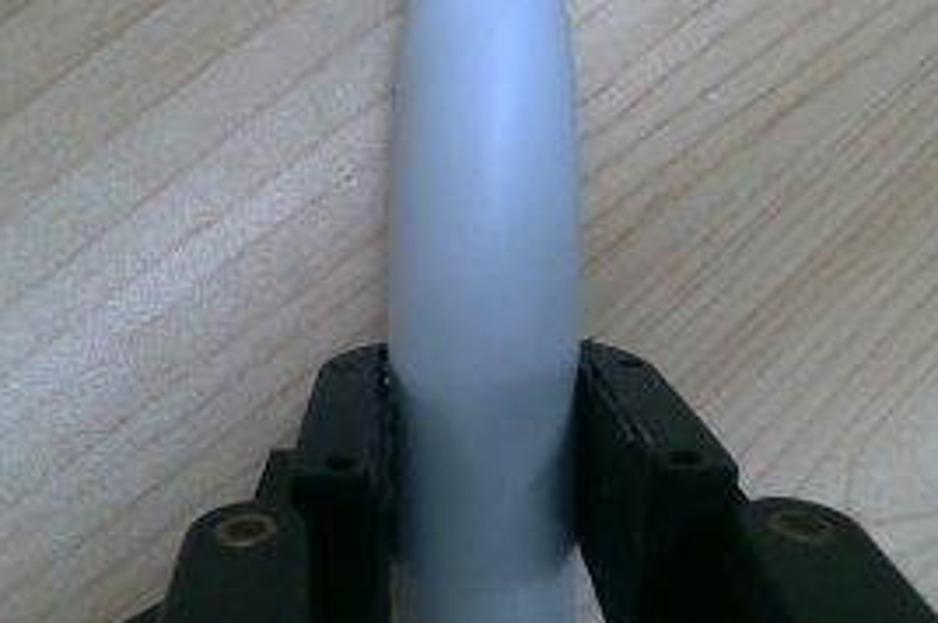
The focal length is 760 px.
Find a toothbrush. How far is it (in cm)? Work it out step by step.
Position in the image: (481, 274)
Edge pixels: (393, 364), (575, 364)
Size in pixels = 575 - 393 = 182 px
Physical size: about 2.1 cm
Depth = focal length * physical size / size in pixels = 760 * 2.1 / 182 = 8.8 cm
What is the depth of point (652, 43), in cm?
11.3
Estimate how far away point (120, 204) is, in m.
0.108
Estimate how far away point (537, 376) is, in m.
0.086
